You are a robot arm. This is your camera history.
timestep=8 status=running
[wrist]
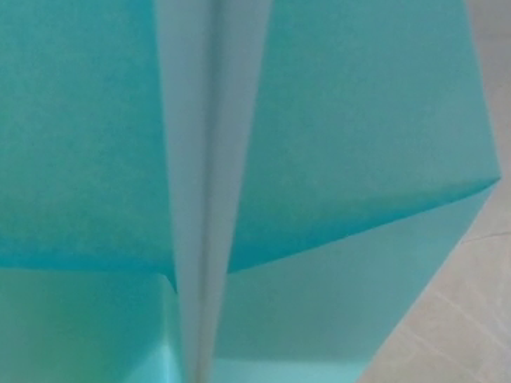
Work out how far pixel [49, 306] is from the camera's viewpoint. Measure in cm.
Estimated at 11.7 cm.
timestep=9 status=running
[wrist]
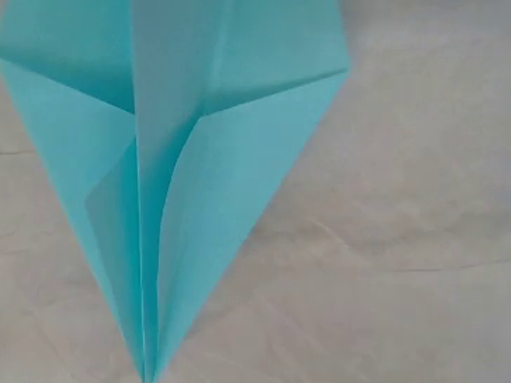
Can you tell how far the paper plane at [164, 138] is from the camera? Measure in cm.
17.4 cm from the camera.
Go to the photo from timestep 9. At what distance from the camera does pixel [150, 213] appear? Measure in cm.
That's 17.6 cm.
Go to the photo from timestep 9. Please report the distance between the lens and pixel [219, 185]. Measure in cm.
Roughly 18.8 cm.
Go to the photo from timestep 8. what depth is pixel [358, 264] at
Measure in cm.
It's roughly 11.9 cm from the lens.
